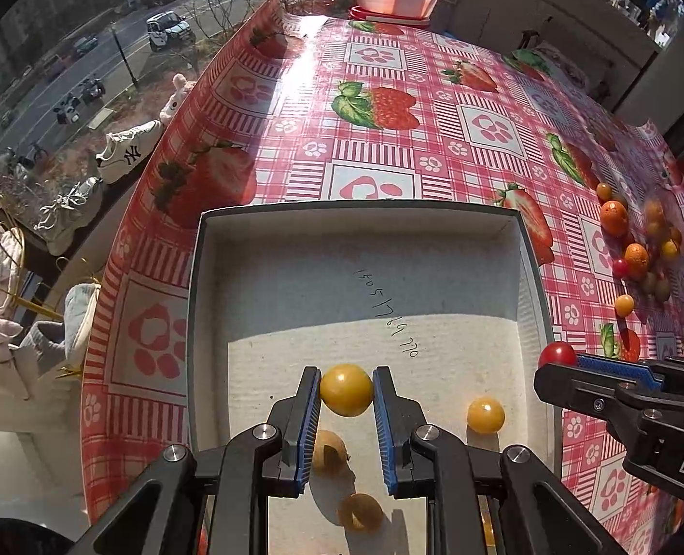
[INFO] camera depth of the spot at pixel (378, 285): 18 cm
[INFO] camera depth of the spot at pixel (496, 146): 25 cm
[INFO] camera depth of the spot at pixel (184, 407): 15 cm
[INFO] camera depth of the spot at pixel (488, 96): 29 cm
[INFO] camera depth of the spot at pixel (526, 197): 23 cm
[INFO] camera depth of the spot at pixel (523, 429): 16 cm
